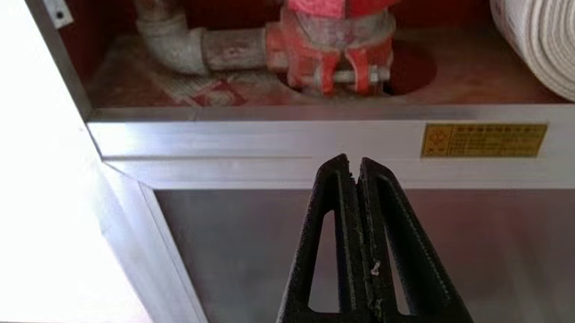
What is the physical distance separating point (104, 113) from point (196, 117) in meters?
0.073

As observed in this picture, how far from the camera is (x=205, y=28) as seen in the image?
0.407m

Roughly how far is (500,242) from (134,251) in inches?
13.91

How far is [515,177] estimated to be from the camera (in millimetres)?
365

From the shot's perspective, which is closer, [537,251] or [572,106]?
[572,106]

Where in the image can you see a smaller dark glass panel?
(539, 264)

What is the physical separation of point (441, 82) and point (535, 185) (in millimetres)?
111

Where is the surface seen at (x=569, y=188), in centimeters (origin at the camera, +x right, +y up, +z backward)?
(23.0, -2.2, -37.4)

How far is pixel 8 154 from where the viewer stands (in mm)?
710

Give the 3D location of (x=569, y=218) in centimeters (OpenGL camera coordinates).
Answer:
(24.5, -4.9, -39.8)

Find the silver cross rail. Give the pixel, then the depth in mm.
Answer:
(283, 141), 365 mm

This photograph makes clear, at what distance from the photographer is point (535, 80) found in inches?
14.23

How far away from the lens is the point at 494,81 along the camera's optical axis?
14.45 inches

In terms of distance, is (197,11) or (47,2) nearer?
(47,2)

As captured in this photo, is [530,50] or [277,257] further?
[277,257]

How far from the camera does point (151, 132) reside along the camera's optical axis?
0.372 metres

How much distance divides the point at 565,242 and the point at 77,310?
964mm

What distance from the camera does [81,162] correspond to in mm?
397

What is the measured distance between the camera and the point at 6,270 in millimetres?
938
